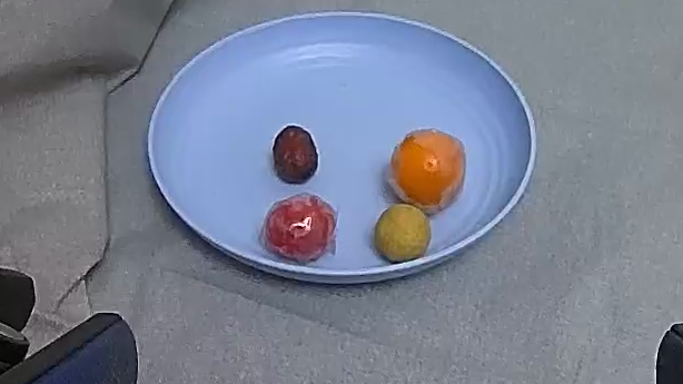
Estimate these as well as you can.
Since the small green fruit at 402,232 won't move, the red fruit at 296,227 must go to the right in the image to meet it.
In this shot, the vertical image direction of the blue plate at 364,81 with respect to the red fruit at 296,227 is up.
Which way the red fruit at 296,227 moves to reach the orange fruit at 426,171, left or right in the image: right.
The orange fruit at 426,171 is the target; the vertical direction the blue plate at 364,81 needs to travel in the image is down.
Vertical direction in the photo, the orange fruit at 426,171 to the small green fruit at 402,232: down.
